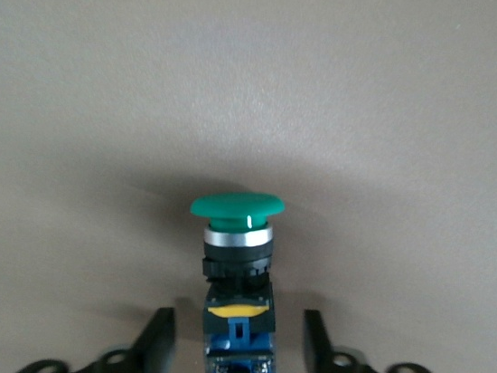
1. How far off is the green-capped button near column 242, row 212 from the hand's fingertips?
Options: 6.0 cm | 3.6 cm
6.0 cm
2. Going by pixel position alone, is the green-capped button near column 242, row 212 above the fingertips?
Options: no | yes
yes
